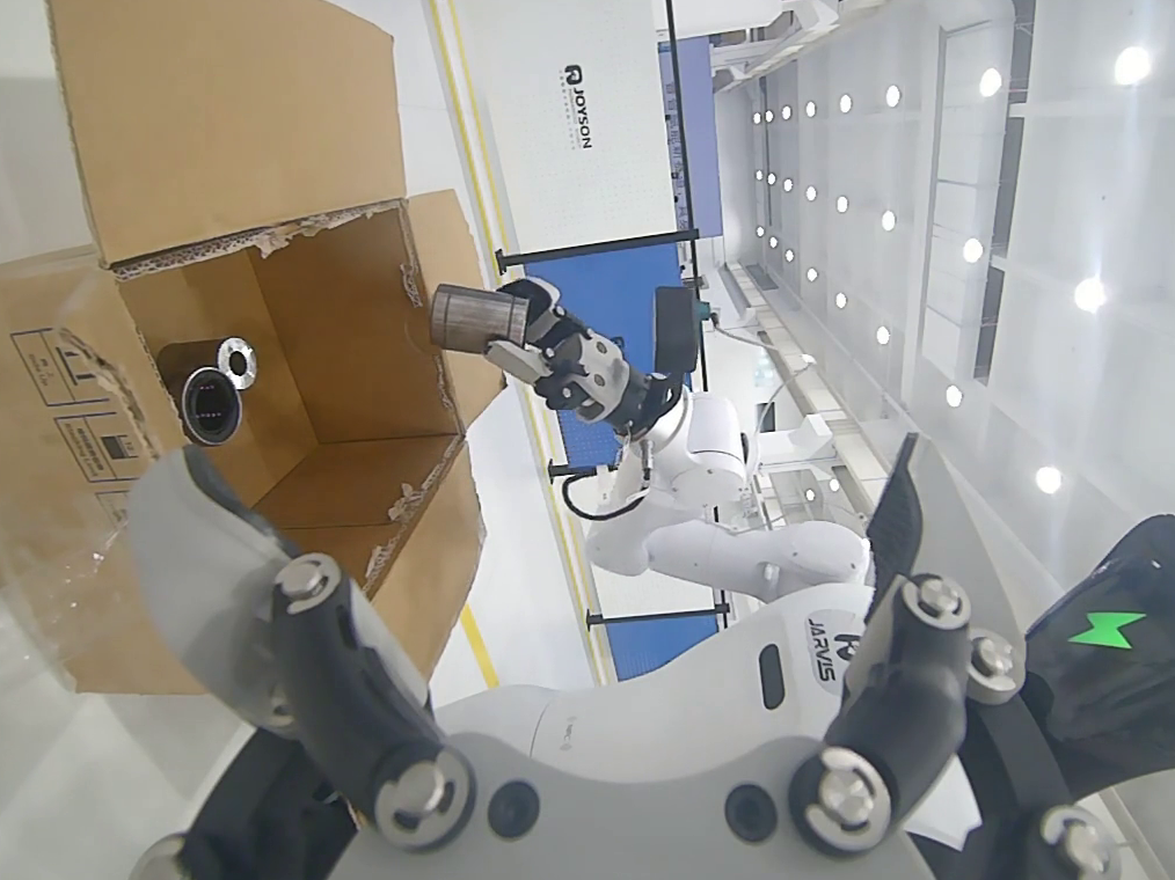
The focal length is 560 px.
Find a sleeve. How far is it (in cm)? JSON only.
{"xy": [472, 317], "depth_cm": 42.9}
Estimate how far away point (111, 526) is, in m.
0.244
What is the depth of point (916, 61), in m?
6.371
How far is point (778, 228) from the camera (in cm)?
897.3
